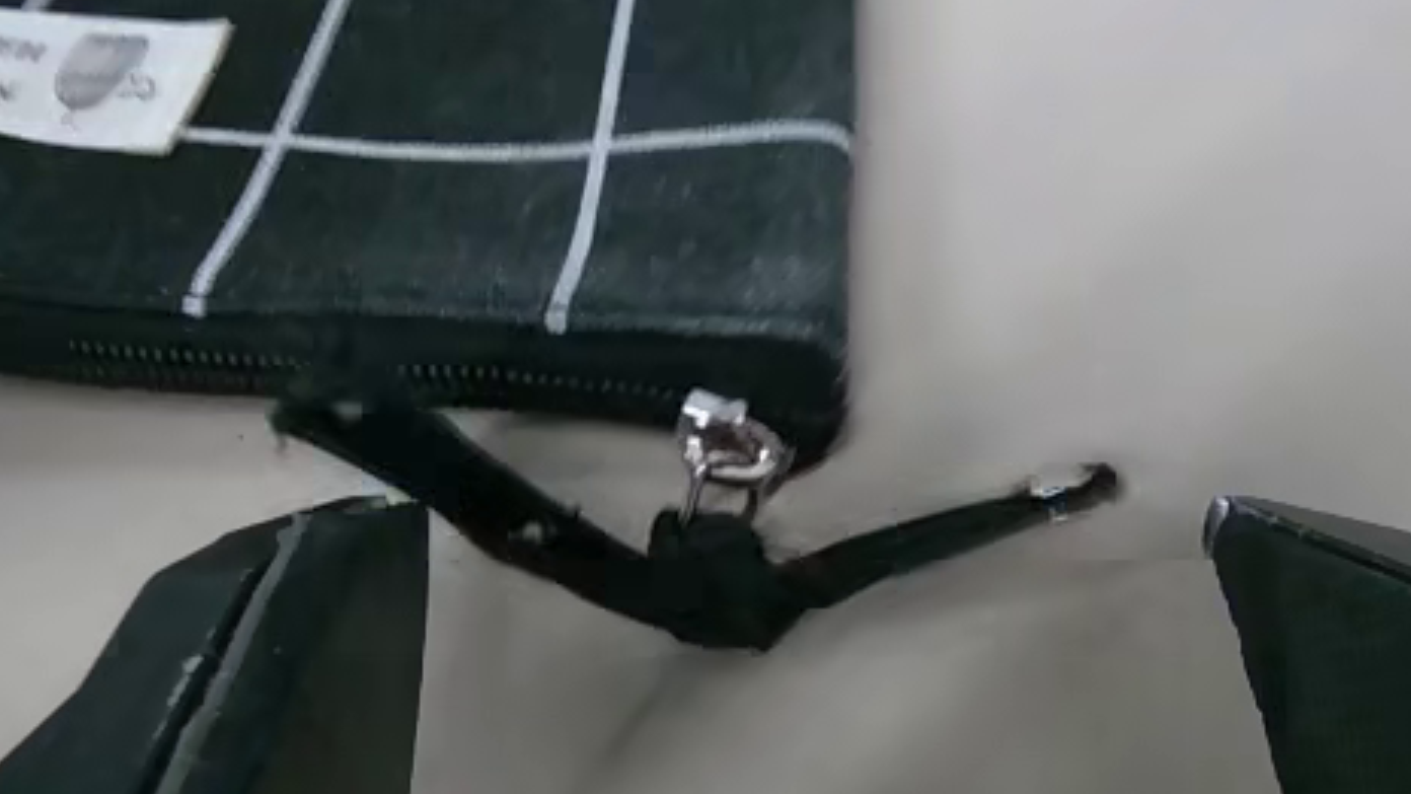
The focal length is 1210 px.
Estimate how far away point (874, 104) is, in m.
0.156
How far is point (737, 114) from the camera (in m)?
0.141
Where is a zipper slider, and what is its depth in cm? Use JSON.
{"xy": [722, 448], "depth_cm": 12.3}
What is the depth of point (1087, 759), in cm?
10.8
